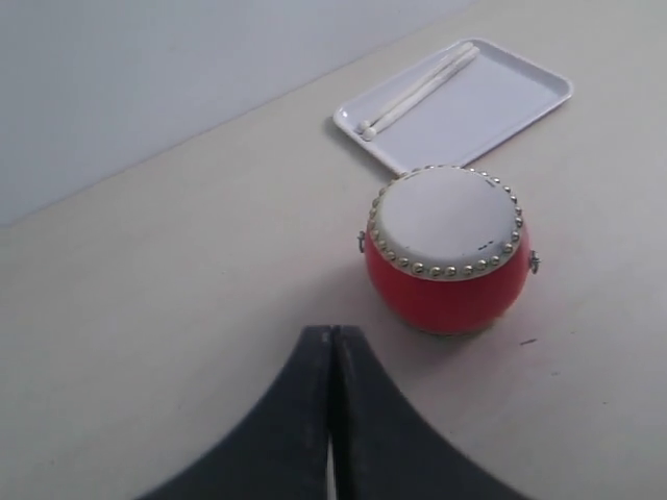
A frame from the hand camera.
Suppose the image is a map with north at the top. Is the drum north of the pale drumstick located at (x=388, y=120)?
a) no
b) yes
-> a
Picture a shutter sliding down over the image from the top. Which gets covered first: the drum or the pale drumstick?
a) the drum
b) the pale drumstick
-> b
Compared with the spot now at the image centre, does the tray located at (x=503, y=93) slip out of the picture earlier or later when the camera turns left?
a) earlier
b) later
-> a
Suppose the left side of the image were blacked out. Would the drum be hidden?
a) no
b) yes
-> a
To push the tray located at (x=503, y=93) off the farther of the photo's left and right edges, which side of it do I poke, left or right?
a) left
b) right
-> b
